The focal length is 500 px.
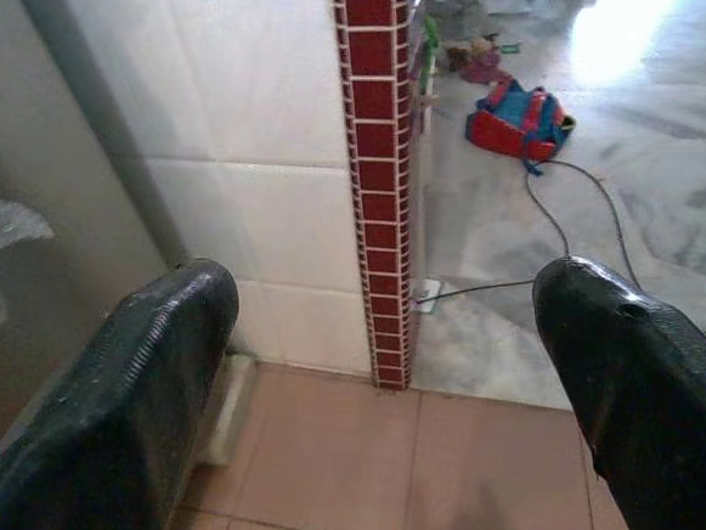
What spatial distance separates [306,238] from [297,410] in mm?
358

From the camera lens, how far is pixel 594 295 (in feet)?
0.265

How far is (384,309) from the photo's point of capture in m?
0.722

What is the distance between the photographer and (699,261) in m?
1.004

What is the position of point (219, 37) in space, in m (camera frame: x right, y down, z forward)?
(-0.131, -0.223, 0.481)

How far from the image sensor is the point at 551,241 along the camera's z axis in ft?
3.524

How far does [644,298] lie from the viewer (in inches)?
2.94

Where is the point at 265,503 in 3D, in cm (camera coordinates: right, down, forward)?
(-13.8, 37.6, 78.4)

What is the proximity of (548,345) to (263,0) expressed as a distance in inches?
17.76

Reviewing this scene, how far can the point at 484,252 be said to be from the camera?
42.04 inches

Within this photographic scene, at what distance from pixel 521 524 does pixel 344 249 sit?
495 millimetres

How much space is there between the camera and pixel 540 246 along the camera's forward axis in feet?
3.496

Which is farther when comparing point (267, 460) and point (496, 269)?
point (496, 269)

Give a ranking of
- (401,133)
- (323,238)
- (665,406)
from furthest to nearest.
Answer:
(323,238)
(401,133)
(665,406)

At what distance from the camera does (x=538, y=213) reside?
1137 mm

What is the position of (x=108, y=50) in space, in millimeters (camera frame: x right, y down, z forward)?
(-257, -226, 518)

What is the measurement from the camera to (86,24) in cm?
50.1

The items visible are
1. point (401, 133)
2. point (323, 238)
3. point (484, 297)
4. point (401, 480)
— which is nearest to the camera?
point (401, 133)

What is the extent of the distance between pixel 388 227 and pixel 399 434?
0.406 m

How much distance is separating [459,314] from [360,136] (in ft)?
1.783

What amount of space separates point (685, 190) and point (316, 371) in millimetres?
958

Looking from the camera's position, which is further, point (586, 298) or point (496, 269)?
point (496, 269)

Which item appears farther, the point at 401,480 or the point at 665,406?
the point at 401,480
